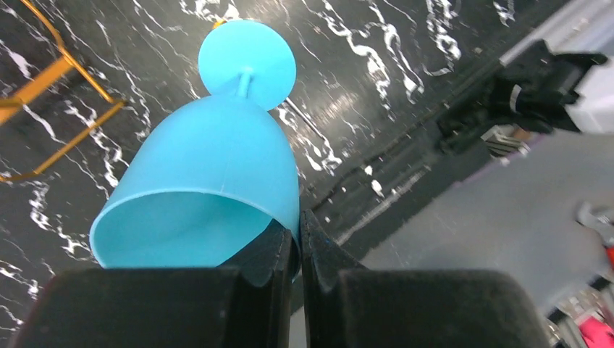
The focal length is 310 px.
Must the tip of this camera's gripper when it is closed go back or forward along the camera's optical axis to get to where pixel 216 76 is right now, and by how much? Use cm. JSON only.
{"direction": "forward", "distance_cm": 8.9}

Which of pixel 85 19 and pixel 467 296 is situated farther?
pixel 85 19

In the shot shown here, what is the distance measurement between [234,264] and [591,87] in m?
0.41

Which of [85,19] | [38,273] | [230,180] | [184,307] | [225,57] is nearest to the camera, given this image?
[184,307]

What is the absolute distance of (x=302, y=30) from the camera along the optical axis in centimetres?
40.3

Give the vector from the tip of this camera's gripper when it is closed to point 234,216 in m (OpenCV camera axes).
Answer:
(-0.031, 0.002, 0.010)

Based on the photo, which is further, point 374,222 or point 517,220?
point 517,220

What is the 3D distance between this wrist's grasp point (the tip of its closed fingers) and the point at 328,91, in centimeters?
31.4

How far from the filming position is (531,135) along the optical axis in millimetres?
507

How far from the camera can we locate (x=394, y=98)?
17.76 inches

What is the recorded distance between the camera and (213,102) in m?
0.14

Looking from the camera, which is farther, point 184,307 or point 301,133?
point 301,133

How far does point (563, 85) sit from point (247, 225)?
381 mm

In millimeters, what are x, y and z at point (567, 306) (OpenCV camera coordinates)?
(548, 266, 638)

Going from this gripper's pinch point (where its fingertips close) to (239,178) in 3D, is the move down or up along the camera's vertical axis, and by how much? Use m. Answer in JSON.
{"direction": "up", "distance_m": 0.017}

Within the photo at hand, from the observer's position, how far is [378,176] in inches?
18.94

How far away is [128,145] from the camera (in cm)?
40.1

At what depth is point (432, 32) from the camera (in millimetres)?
436

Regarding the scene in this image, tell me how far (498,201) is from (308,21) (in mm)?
432

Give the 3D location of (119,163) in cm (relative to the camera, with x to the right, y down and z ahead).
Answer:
(-23.8, -1.8, 40.5)

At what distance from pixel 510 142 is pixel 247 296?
582 millimetres

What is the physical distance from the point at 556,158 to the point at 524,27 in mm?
229

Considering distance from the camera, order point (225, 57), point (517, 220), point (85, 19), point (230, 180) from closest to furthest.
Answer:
point (230, 180)
point (225, 57)
point (85, 19)
point (517, 220)

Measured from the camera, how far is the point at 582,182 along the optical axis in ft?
1.82

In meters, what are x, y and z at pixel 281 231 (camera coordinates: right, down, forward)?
(-0.007, 0.019, 0.108)

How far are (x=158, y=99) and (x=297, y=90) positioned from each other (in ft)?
0.59

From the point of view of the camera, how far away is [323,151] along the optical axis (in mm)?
453
